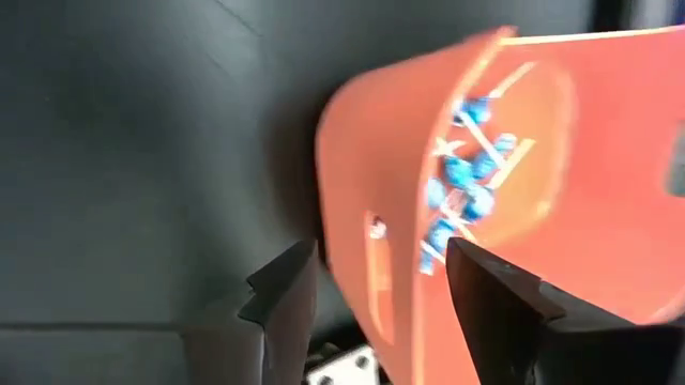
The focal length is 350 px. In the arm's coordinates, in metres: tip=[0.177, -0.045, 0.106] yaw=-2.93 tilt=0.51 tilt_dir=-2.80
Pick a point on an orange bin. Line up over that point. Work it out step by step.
Orange bin: at (364, 170)
Spot straight below the gripper: (275, 178)
Gap right in the picture ≈ 0.014 m
Gap up in the picture ≈ 0.017 m
Picture right, in the arm's axes = (cos(yaw), sin(yaw)) = (cos(-2.93), sin(-2.93)) = (-0.978, -0.210)
Picture up, in the arm's axes = (-sin(yaw), cos(yaw)) = (0.210, -0.978)
Move = gap right × picture right + gap up × picture up = 0.014 × (-0.978, -0.210) + 0.017 × (0.210, -0.978) = (-0.010, -0.020) m
New position = tip + move = (0.177, -0.045) + (-0.010, -0.020) = (0.167, -0.065) m
Length of the move = √((-0.010)² + (-0.020)²) = 0.022 m
Already lined up (within 0.02 m)? 0.022 ≥ 0.02, so no
